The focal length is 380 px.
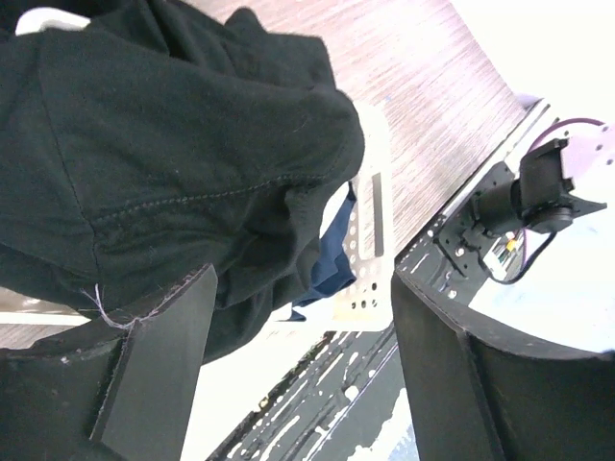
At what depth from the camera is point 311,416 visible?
13.91 inches

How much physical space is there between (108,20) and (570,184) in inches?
15.91

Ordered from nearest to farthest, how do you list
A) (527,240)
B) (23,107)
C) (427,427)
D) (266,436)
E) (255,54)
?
1. (427,427)
2. (23,107)
3. (255,54)
4. (266,436)
5. (527,240)

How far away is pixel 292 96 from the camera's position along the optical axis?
156 millimetres

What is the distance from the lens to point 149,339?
0.088 metres

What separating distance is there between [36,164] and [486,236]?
49.5 centimetres

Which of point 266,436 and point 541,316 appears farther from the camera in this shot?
point 541,316

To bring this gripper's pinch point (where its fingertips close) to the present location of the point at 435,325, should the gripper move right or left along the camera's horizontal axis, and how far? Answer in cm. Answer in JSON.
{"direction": "right", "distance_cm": 3.6}

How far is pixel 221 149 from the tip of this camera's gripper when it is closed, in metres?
0.065

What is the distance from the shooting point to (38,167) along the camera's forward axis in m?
0.144

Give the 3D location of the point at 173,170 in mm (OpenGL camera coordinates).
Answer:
(-58, 27, -164)

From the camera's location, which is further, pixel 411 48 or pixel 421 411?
pixel 411 48

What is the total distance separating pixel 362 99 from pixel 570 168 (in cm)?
24.1

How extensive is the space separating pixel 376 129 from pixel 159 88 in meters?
0.257

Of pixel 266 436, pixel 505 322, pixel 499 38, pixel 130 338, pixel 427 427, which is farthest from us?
pixel 499 38

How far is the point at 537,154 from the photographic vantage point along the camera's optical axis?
40.3 cm

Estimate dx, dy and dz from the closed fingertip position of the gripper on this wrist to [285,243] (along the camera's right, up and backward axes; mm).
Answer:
(-9, 11, -53)

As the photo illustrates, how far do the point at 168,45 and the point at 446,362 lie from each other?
8.09 inches

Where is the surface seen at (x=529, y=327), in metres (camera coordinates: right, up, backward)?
(0.305, -0.131, -0.512)

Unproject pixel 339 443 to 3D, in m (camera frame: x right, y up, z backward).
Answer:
(0.031, -0.202, -0.358)

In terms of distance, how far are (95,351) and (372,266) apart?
0.958ft

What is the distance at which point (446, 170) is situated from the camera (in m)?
0.510

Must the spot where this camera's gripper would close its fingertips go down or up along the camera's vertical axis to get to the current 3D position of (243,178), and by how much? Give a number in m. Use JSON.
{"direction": "up", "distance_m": 0.042}

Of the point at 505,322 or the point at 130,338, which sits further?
the point at 505,322

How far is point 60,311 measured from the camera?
0.235 meters

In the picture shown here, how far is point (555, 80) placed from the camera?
640 millimetres

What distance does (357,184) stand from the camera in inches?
14.57
